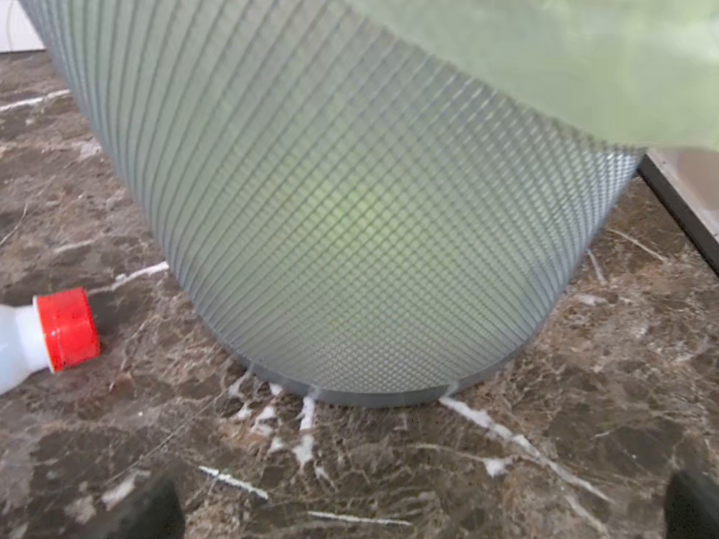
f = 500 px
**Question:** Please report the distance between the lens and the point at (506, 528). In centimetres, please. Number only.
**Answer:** 19.9

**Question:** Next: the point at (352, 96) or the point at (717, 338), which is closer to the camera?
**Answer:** point at (352, 96)

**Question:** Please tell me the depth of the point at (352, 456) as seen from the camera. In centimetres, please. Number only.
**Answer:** 21.7

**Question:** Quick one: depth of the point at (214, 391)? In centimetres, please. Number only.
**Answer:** 23.5

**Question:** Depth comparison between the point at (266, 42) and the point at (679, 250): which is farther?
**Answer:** point at (679, 250)

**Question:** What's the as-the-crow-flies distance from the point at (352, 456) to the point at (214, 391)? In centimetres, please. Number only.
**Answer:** 6.7

